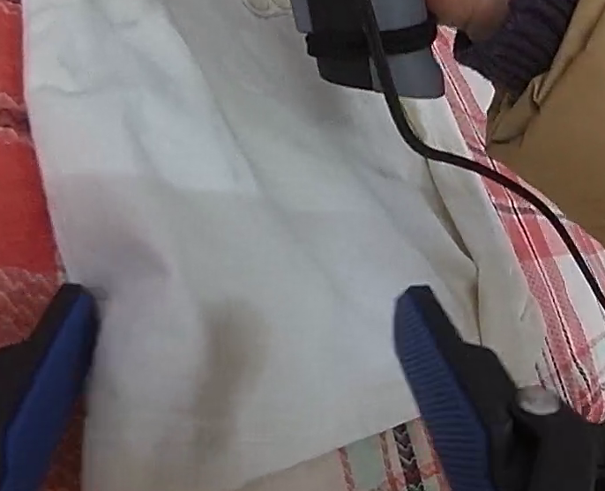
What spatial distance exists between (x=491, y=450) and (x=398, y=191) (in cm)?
18.4

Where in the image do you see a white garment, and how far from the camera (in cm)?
(192,99), 16.5 cm

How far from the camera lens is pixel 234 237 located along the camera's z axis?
160 millimetres

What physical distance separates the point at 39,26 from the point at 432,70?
131 mm

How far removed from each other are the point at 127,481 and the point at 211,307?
5.2cm

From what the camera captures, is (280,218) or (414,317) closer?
(414,317)

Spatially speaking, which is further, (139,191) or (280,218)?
(280,218)

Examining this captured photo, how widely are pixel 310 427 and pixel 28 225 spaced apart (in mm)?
99

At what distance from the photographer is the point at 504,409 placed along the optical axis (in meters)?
0.084

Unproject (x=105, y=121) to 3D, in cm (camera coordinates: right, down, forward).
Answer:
(-5.3, -3.3, 13.6)

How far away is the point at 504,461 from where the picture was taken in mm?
77

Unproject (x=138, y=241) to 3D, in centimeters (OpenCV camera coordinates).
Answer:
(-4.0, -0.1, 13.1)

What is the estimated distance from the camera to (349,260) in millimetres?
202

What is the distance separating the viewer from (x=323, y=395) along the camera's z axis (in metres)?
0.167

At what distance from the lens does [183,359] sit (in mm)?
130

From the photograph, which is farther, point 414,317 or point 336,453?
point 336,453

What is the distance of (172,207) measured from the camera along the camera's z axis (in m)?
0.143

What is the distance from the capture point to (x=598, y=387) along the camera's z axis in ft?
1.257
